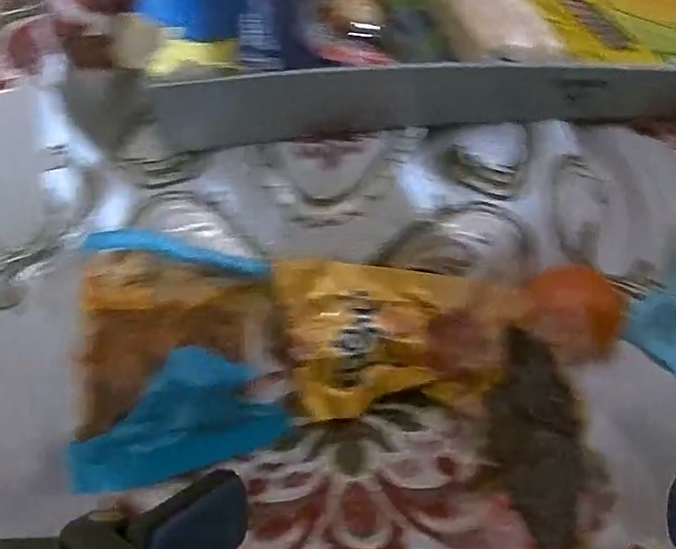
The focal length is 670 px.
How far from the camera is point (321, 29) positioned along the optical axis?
10.33 inches

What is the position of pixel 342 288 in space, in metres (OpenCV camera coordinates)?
(0.002, 0.005, 0.225)

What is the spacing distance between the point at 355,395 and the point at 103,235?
105mm

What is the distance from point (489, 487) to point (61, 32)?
0.25 m

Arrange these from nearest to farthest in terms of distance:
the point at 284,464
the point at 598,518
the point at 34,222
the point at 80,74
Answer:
the point at 598,518
the point at 284,464
the point at 34,222
the point at 80,74

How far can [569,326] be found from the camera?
0.682ft

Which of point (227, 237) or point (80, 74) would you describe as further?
point (80, 74)

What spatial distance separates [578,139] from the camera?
0.26 metres

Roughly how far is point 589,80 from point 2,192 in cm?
22.8

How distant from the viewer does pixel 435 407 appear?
206 mm

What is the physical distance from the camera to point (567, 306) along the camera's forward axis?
0.697ft

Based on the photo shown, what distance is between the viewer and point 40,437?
181mm

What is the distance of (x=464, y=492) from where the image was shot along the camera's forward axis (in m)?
0.18

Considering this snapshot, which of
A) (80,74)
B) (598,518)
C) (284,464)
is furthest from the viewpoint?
(80,74)

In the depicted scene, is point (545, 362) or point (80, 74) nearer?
point (545, 362)

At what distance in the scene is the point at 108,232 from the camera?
0.23m

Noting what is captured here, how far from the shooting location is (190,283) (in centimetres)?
21.7

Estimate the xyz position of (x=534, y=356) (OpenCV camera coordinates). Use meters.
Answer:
(0.062, 0.026, 0.201)

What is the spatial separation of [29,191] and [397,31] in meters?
0.17

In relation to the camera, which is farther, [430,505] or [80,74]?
[80,74]

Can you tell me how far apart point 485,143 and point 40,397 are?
7.38 inches

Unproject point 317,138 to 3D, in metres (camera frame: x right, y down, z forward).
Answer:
(-0.009, -0.052, 0.251)

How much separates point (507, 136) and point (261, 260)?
0.361 feet
